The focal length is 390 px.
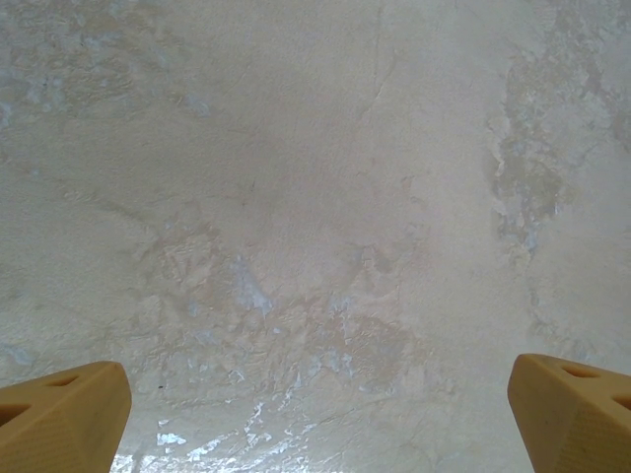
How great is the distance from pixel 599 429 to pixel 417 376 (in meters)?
0.187

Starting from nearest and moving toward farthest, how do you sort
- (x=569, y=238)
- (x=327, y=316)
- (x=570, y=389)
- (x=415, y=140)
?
(x=570, y=389)
(x=327, y=316)
(x=415, y=140)
(x=569, y=238)

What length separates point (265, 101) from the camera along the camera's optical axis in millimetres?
212

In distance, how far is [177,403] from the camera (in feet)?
0.599

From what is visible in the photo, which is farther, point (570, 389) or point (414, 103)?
point (414, 103)

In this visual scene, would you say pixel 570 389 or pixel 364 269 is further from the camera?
pixel 364 269

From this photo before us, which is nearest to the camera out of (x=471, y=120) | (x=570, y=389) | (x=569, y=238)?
(x=570, y=389)

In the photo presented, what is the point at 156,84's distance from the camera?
0.618 ft

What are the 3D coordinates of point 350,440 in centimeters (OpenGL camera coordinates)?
(2.2, -11.9, -22.0)

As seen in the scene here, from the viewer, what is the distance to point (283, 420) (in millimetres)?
204

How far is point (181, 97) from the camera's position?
19.3cm

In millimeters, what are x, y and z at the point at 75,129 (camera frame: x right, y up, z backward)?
(-107, 47, -172)

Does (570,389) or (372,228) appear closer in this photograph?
(570,389)

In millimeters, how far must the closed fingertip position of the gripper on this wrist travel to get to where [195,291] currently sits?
112

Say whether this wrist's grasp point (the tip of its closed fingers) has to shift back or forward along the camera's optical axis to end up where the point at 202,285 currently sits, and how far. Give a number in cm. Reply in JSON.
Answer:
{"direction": "forward", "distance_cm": 9.8}

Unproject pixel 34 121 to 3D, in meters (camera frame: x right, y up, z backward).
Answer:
(-0.121, 0.049, -0.166)

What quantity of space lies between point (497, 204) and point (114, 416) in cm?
27.6

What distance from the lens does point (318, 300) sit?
0.217 meters

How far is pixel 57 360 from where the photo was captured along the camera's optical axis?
0.164 metres

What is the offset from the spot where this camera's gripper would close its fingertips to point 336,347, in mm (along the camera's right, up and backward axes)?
(14, -31, -126)

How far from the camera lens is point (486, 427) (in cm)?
26.5

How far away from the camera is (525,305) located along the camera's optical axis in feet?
0.948

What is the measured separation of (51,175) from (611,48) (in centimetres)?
47.3

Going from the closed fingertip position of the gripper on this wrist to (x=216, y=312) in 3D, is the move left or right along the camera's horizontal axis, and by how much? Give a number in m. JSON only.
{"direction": "left", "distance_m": 0.049}

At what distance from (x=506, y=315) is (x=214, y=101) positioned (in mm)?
246

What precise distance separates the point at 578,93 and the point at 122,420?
16.20 inches

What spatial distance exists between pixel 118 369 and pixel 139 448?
0.363 feet
